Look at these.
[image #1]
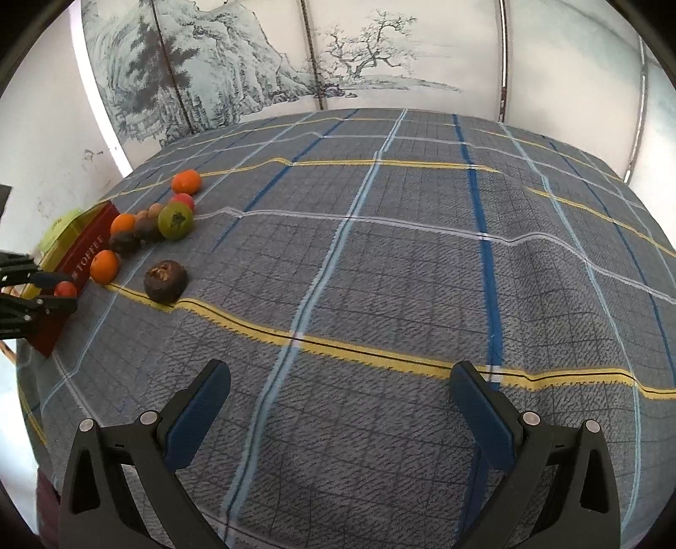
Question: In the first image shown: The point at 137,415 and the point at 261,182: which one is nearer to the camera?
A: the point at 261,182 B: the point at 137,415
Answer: B: the point at 137,415

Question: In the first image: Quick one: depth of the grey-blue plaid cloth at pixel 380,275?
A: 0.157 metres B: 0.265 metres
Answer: A: 0.157 metres

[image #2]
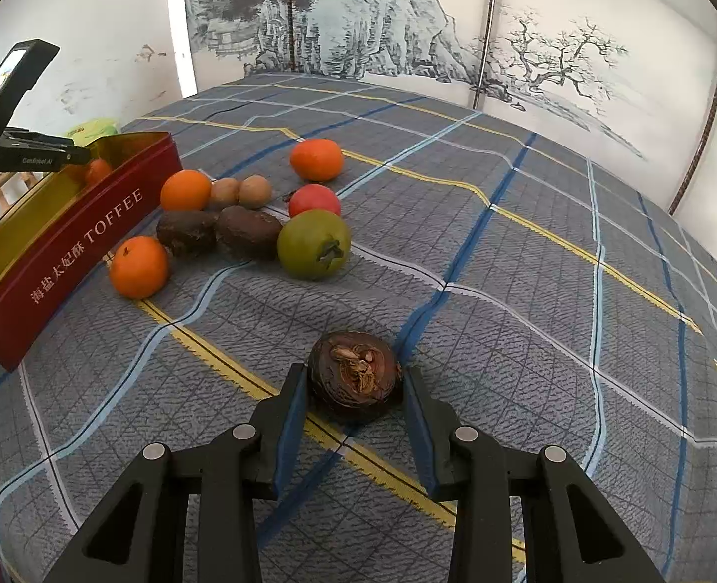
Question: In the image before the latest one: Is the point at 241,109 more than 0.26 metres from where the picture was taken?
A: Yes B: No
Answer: A: Yes

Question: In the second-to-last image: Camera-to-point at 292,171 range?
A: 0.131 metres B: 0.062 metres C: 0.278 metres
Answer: C: 0.278 metres

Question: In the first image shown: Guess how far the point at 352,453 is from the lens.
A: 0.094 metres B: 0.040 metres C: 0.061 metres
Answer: A: 0.094 metres

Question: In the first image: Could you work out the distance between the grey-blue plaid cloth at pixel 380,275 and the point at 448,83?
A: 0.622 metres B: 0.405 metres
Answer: A: 0.622 metres

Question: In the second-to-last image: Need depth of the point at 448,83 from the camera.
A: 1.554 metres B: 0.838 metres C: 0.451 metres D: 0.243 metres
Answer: C: 0.451 metres

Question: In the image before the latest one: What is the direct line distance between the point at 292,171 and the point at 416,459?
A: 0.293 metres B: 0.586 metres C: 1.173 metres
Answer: A: 0.293 metres

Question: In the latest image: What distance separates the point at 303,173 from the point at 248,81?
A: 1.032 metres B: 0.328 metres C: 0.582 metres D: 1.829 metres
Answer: C: 0.582 metres

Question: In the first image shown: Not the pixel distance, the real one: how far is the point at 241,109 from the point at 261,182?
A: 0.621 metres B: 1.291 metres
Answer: A: 0.621 metres

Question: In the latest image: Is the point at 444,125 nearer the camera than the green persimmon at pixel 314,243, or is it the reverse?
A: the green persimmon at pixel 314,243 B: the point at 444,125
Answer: A: the green persimmon at pixel 314,243

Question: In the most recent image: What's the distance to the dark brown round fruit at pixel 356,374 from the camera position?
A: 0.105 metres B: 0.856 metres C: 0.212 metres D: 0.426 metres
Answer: A: 0.105 metres

